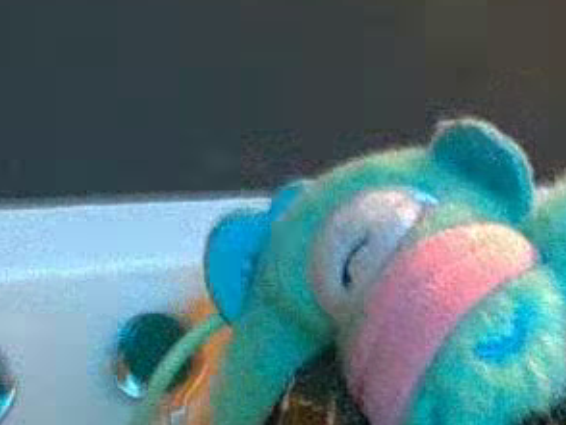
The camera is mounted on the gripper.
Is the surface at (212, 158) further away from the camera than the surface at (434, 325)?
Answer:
Yes.
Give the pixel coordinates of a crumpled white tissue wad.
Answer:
No crumpled white tissue wad in this image.
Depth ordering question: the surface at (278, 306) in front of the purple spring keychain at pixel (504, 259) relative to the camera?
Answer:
No purple spring keychain in view.
